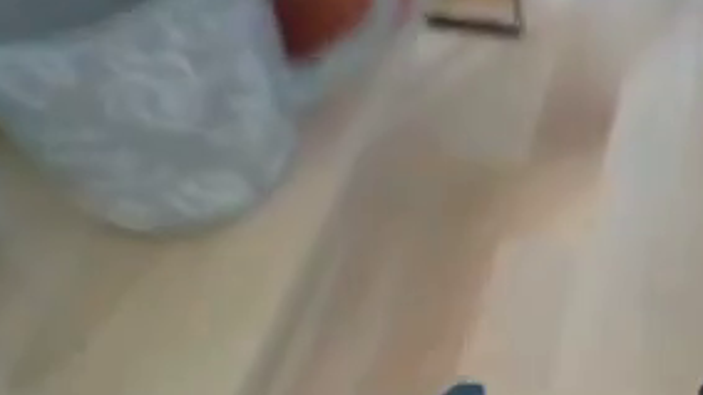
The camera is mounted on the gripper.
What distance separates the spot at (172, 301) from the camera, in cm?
28.9 cm.
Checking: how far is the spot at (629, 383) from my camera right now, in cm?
38.8 cm.
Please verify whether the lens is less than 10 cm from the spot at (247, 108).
No.
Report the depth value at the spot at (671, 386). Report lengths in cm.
38.1 cm.
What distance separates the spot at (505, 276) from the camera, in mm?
445 mm.
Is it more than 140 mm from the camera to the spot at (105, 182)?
Yes.
